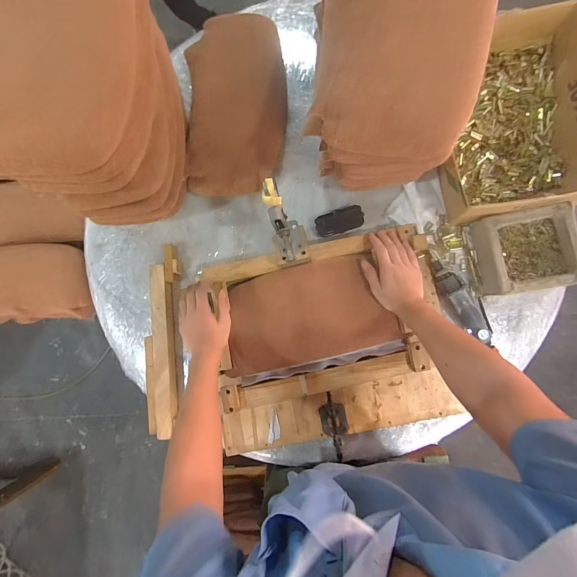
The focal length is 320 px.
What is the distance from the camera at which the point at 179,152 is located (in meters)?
0.698

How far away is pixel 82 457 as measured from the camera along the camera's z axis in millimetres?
1703

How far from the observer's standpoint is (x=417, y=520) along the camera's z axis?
27.4cm

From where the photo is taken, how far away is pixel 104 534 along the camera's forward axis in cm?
170.4

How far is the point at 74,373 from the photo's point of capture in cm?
170.8

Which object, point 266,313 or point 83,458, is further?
point 83,458

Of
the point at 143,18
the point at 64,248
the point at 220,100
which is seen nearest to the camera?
the point at 143,18

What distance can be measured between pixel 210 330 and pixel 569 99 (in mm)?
904

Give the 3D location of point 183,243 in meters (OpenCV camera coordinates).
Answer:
(-0.268, -0.116, 0.814)

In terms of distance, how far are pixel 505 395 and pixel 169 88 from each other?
0.804 meters

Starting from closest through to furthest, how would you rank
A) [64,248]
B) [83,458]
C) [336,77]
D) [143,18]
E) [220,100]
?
[336,77]
[143,18]
[220,100]
[64,248]
[83,458]

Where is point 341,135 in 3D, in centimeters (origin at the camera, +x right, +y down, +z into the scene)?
(7.4, -21.6, 44.9)

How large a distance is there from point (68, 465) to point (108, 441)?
26.2cm

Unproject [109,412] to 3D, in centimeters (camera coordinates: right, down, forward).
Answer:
(-95.4, 66.0, 169.6)

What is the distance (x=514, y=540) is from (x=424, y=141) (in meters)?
0.439

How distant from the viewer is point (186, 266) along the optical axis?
811 mm

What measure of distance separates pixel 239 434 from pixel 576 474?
0.613 meters

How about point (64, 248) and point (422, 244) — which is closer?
point (422, 244)

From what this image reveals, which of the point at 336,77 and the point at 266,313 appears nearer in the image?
the point at 336,77

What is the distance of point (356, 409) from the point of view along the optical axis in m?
0.705

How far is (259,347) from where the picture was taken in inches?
27.52

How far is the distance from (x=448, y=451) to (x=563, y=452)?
4.017 ft

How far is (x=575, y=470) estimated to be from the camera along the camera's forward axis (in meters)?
0.269
